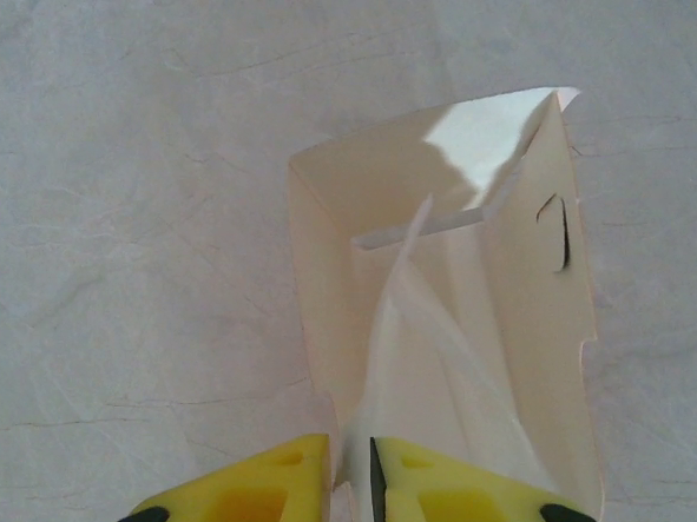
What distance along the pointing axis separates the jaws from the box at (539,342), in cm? 6.9
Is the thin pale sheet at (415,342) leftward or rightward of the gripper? right
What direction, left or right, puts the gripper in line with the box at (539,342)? right
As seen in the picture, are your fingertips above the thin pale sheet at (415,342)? no
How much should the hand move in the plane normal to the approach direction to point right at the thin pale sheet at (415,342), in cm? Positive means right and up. 2.6, -2.7
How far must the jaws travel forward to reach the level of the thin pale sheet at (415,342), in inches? 3.3
